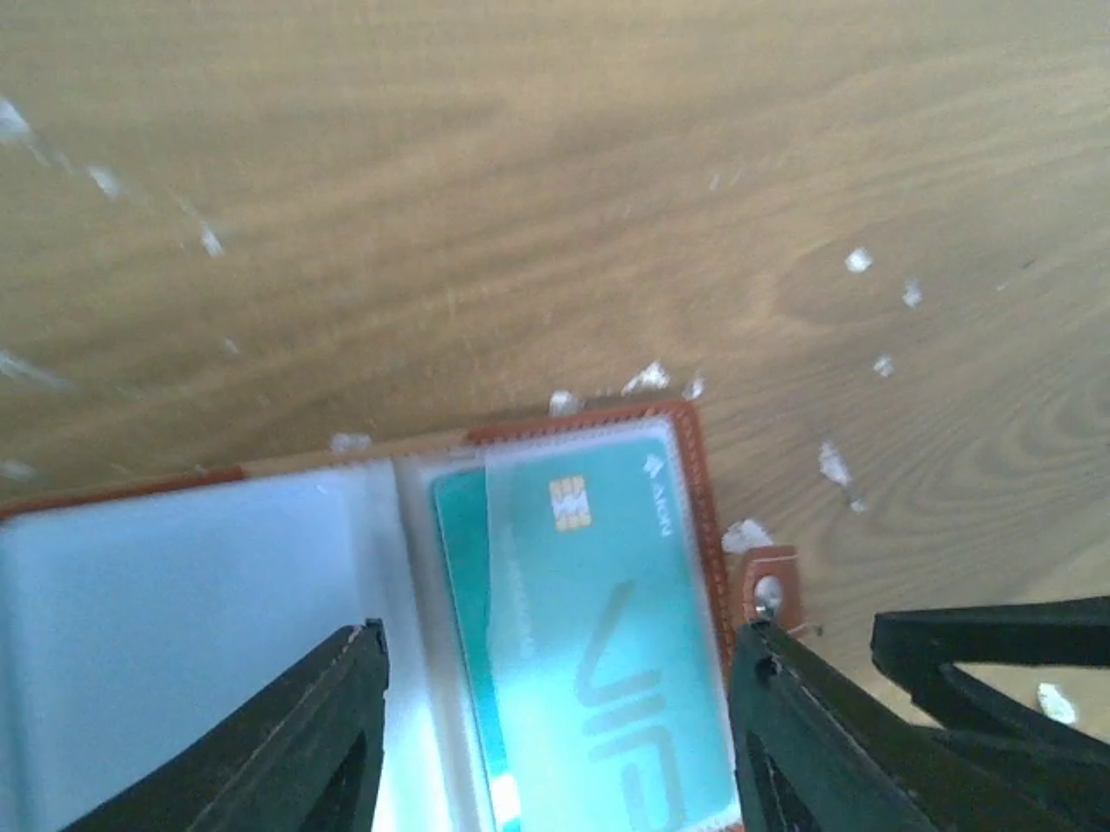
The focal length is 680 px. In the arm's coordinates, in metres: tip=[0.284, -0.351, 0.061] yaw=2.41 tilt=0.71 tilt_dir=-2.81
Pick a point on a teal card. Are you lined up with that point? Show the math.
Teal card: at (568, 546)
Spot straight below the gripper: (473, 628)
Offset right in the image ≈ 0.021 m
Offset up in the image ≈ 0.016 m
Image right, in the arm's axes = (cos(yaw), sin(yaw)) = (cos(2.41), sin(2.41)) = (-0.744, 0.668)
Image up, in the arm's axes = (-sin(yaw), cos(yaw)) = (-0.668, -0.744)
Move = offset right · image right + offset up · image up = 0.021 · (-0.744, 0.668) + 0.016 · (-0.668, -0.744) = (-0.026, 0.002) m
New position = tip + move = (0.284, -0.351) + (-0.026, 0.002) = (0.258, -0.349) m
Distance to move = √((-0.026)² + 0.002²) = 0.026 m
Lined up (within 0.02 m)? 0.026 ≥ 0.02, so no
